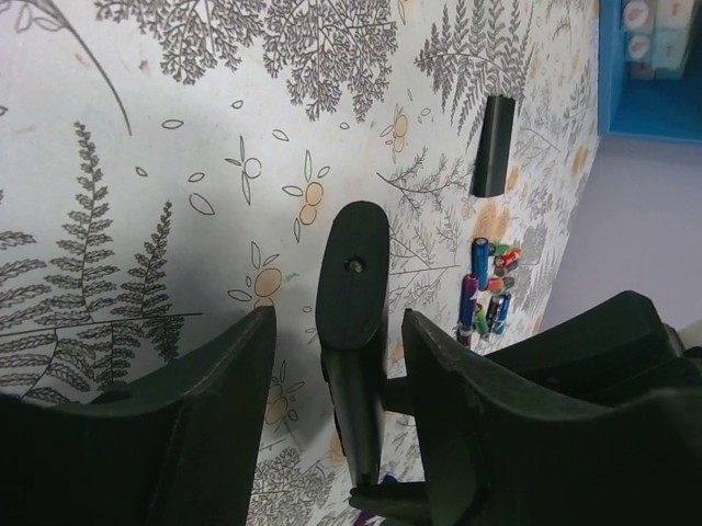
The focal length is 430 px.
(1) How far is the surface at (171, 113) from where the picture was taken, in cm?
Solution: It's 10.8 cm away.
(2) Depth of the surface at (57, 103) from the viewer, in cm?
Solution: 8.8 cm.
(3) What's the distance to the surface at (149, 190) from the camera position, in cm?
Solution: Somewhere near 10.9 cm.
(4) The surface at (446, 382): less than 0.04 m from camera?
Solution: no
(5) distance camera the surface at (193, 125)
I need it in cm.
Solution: About 11.4 cm.
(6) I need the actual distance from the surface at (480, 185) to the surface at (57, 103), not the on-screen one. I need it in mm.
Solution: approx 238 mm
